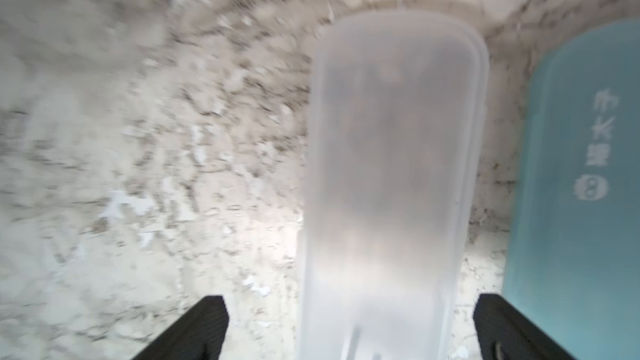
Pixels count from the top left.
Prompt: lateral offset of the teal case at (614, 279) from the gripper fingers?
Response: Around 11.5 centimeters to the right.

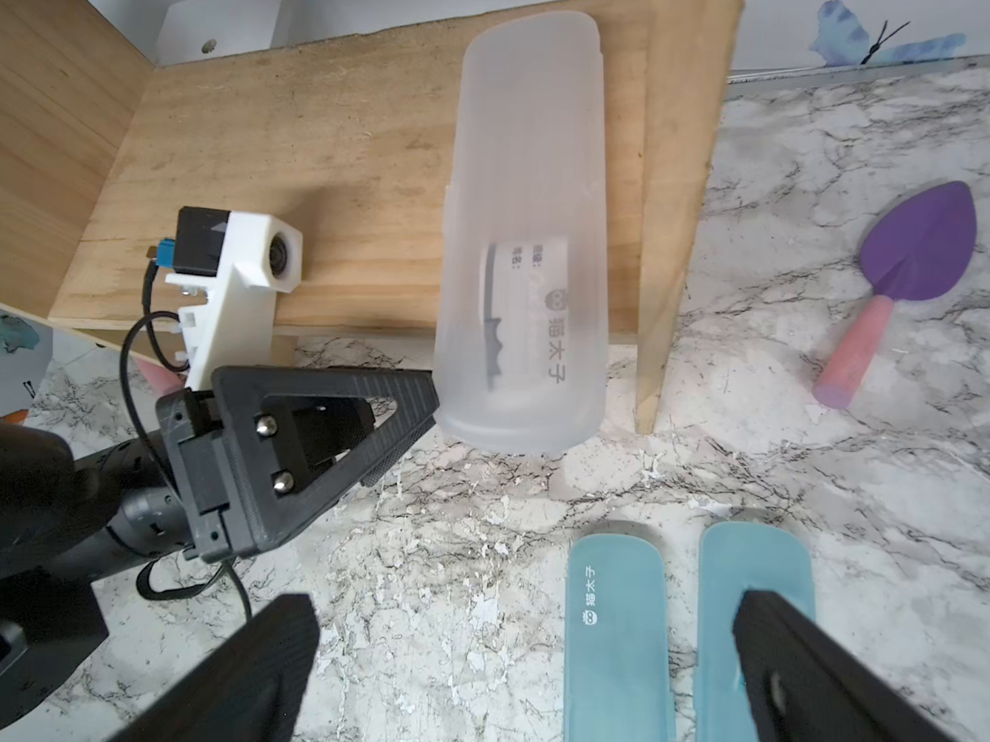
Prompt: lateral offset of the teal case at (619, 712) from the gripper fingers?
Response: Around 7.5 centimeters to the right.

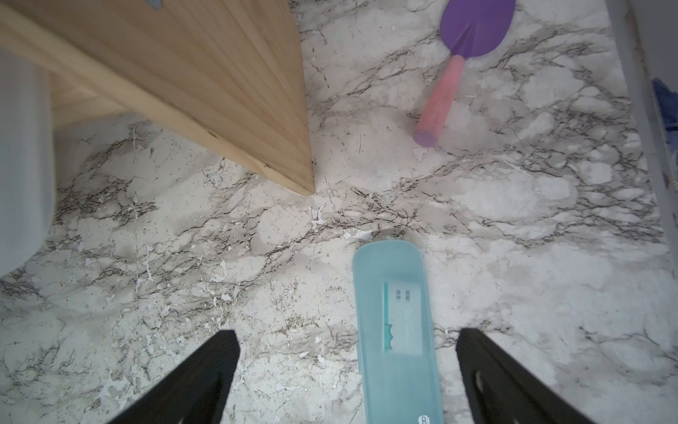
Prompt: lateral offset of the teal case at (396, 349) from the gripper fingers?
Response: Around 5.5 centimeters to the right.

